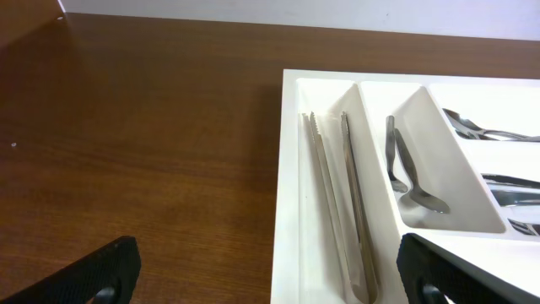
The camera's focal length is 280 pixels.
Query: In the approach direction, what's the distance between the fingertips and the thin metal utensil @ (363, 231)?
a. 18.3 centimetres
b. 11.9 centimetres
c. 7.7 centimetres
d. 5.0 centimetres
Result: b. 11.9 centimetres
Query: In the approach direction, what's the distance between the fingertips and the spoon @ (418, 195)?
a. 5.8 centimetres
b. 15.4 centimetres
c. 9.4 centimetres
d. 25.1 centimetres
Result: b. 15.4 centimetres
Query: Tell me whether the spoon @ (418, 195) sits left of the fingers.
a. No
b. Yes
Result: a. No
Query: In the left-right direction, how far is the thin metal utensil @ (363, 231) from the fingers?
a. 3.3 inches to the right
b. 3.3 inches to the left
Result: a. 3.3 inches to the right
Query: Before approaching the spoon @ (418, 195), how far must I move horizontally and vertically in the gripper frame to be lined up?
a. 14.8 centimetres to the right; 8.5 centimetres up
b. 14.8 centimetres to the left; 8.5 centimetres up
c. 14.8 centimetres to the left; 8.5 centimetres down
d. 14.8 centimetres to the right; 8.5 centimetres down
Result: d. 14.8 centimetres to the right; 8.5 centimetres down
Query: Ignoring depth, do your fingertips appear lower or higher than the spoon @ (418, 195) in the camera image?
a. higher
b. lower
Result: b. lower
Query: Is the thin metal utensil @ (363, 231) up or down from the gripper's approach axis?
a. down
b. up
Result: a. down
